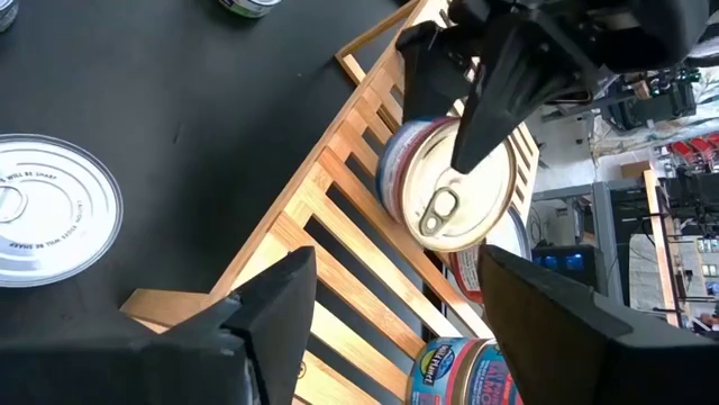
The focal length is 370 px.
L/R of the silver-lidded tin at (x=61, y=200) w.r.t. gripper	left
